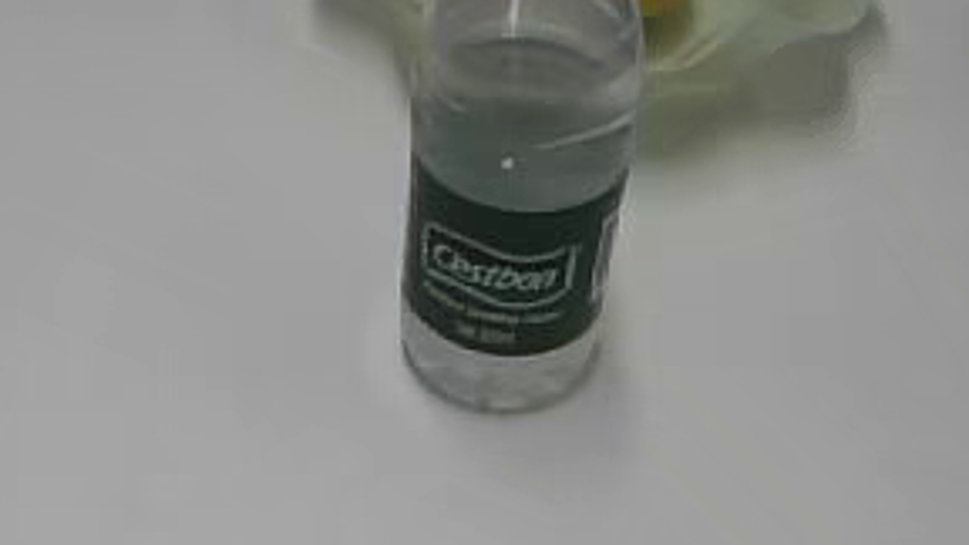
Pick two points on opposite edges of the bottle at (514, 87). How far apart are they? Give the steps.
Actual size ≈ 5.6 cm
Opposite edges: (414, 74), (634, 104)
Size in pixels = √((634 − 414)² + (104 − 74)²) = 222 px
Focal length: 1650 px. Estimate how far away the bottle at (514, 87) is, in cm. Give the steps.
Distance from the camera = focal length × actual size / size in pixels = 1650 × 5.6 / 222 = 41.6 cm
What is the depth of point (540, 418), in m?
0.481
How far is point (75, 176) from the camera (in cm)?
53.5
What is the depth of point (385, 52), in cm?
59.4
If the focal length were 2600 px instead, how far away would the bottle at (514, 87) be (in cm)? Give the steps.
Distance from the camera = focal length × actual size / size in pixels = 2600 × 5.6 / 222 = 65.6 cm
